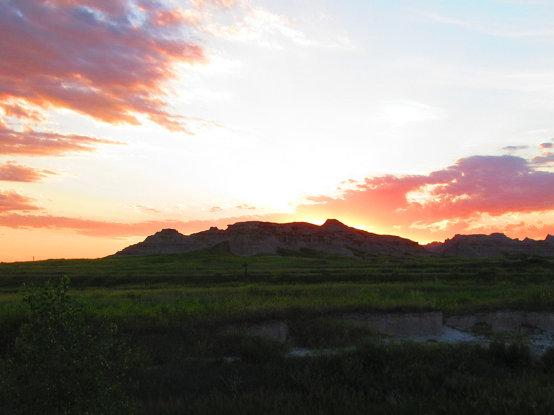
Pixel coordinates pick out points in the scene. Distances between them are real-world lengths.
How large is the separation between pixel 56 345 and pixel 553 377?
10.9 meters

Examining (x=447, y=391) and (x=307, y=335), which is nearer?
(x=447, y=391)

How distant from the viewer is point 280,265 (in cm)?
6657

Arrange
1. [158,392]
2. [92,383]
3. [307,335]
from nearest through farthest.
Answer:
[92,383]
[158,392]
[307,335]

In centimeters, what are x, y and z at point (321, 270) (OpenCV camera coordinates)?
(478, 705, 5187)

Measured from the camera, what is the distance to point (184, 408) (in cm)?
990

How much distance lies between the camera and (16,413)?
5.82m

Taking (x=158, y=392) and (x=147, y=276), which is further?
(x=147, y=276)

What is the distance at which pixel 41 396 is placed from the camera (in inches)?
232

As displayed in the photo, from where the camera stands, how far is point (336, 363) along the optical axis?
490 inches

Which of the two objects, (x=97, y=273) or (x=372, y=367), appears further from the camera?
(x=97, y=273)

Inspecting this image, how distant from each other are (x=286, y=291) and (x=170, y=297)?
7.08 m

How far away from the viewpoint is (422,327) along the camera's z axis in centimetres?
1983

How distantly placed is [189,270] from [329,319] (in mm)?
38436

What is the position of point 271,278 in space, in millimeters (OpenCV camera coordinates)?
(-409, 6387, 42251)

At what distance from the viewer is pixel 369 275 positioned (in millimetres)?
43971

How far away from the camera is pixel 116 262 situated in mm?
75474

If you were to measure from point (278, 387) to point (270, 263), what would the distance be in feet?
198

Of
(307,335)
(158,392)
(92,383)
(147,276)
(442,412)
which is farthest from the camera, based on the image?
(147,276)

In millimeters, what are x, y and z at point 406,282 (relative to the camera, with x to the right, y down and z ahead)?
(9842, 5843, 36572)

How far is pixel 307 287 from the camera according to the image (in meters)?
32.1

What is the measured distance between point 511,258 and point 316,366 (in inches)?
2862

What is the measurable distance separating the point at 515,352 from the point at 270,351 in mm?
6813
